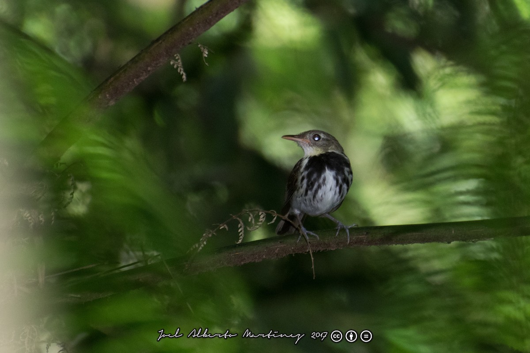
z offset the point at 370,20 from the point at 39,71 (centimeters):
24
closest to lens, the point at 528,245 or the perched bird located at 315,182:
point at 528,245
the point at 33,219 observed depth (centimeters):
35
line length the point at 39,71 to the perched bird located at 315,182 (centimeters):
45
